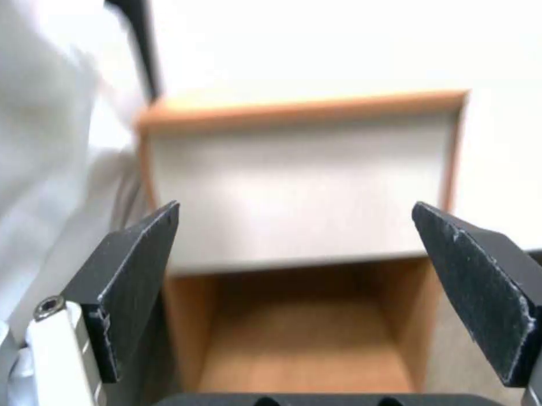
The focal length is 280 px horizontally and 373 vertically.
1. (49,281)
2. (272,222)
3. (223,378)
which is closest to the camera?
(49,281)

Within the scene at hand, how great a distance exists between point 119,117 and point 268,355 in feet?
1.354

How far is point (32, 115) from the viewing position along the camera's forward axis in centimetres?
17.5

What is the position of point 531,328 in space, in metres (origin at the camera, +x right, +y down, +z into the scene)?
(0.066, 0.024, 0.070)

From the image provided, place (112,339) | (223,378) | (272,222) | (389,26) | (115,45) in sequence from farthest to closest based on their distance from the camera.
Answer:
(389,26), (223,378), (115,45), (272,222), (112,339)

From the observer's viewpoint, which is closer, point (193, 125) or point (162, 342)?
point (193, 125)

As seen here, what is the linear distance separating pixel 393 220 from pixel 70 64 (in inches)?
13.80

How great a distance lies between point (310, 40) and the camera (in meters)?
0.599

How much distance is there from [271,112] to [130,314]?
0.244 meters

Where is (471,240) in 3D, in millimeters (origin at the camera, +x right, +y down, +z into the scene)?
(66, 9, 91)

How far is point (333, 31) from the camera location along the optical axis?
0.594 meters

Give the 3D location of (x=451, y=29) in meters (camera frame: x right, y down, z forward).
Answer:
(0.388, -0.279, 0.594)

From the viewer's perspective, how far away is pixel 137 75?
1.705 feet

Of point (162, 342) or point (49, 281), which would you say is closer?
point (49, 281)

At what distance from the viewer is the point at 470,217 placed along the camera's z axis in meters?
0.721

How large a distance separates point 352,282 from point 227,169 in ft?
1.524

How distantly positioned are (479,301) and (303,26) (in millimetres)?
588

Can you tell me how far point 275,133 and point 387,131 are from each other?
0.428 ft

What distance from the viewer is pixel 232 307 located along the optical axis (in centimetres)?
65.7

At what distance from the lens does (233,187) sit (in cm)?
34.7

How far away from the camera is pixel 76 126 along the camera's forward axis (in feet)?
0.651

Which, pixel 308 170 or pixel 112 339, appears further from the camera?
pixel 308 170

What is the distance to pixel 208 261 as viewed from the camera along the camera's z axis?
378mm
